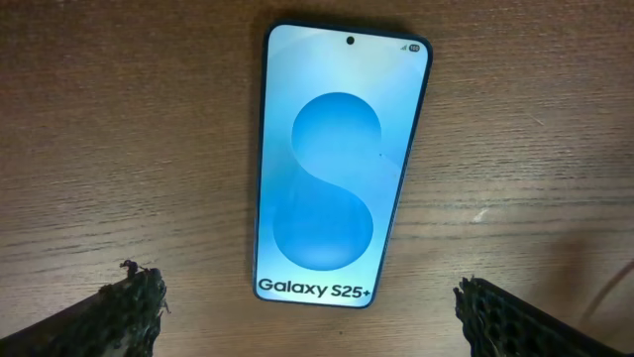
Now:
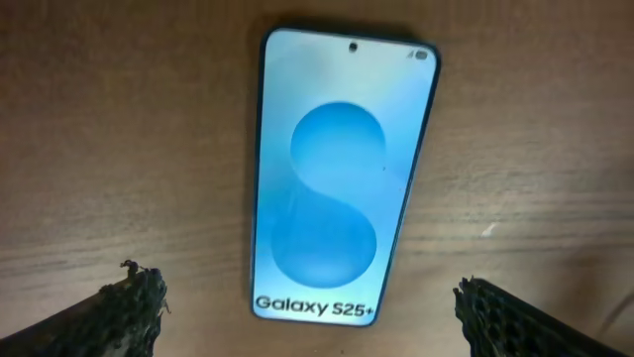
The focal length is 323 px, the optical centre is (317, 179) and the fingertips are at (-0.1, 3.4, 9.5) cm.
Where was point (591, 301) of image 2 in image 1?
[578, 285]
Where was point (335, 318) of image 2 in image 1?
[334, 300]
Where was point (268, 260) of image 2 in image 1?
[271, 244]
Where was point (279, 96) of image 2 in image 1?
[282, 87]
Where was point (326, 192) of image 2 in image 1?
[326, 180]
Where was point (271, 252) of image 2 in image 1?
[274, 237]
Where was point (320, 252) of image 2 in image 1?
[320, 236]
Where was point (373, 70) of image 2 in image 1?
[369, 62]
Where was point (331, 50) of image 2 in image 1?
[329, 43]
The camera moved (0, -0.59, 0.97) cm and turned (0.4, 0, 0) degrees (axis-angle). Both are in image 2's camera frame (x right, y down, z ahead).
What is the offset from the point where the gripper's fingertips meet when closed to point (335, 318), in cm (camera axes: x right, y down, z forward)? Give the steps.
Same point in image 1: (334, 300)
Lens distortion: small, but the shift is too small to rely on once the turn is undone
Depth ≈ 18.9 cm
Right of the camera = (x - centre x) * depth / focal length = (335 - 317) * 18.9 / 323 = 1.1 cm
Down from the camera = (y - centre y) * depth / focal length = (318 - 179) * 18.9 / 323 = 8.1 cm
Offset = (right, down, depth) - fingertips = (1.1, 8.1, 18.9) - (-0.1, 3.4, 9.5) = (1.2, 4.7, 9.4) cm
Between the fingers? no
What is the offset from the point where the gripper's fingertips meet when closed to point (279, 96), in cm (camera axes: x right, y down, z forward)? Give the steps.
Same point in image 1: (282, 87)
Lens distortion: small
Corrected for the turn = (282, 87) rotated by (-0.4, 0, 0) degrees = (282, 89)
Disparity in y = 89 - 96 = -7 px, too small to triangulate
Depth ≈ 13.9 cm
Right of the camera = (x - centre x) * depth / focal length = (279 - 317) * 13.9 / 323 = -1.6 cm
Down from the camera = (y - centre y) * depth / focal length = (96 - 179) * 13.9 / 323 = -3.6 cm
Offset = (right, down, depth) - fingertips = (-1.6, -3.6, 13.9) - (-0.1, 3.4, 9.5) = (-1.5, -7.0, 4.4) cm
Between the fingers? no
